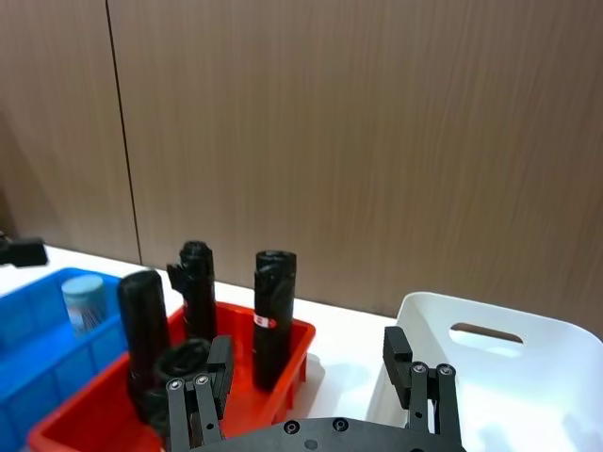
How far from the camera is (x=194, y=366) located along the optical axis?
0.248m

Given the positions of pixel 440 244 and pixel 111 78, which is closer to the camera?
pixel 440 244

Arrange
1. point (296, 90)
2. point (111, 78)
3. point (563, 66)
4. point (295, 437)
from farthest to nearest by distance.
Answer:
point (111, 78) → point (296, 90) → point (563, 66) → point (295, 437)

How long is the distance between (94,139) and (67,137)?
63 millimetres

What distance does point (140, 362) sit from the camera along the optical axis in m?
0.363

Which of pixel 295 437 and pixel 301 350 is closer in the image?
pixel 295 437

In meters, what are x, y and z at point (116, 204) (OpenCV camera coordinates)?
(-0.349, -0.041, 0.704)

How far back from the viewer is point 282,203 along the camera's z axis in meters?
0.594

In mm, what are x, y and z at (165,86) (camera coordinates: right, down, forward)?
(-215, -225, 590)

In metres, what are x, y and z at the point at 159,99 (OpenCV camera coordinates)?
(-0.228, -0.208, 0.601)

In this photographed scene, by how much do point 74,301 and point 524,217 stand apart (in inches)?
23.45

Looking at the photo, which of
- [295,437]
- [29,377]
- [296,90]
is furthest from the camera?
[296,90]

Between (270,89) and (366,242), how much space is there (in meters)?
0.268

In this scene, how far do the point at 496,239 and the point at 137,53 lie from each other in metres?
0.608

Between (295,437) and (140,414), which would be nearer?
(295,437)

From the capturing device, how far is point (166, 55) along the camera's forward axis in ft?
1.873

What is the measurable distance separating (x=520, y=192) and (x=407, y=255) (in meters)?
0.172

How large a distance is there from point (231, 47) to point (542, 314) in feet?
1.928

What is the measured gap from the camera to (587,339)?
378mm

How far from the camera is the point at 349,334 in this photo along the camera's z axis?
552 millimetres

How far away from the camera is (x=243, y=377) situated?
457mm

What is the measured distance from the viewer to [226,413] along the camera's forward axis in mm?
409

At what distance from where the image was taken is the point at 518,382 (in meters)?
0.427
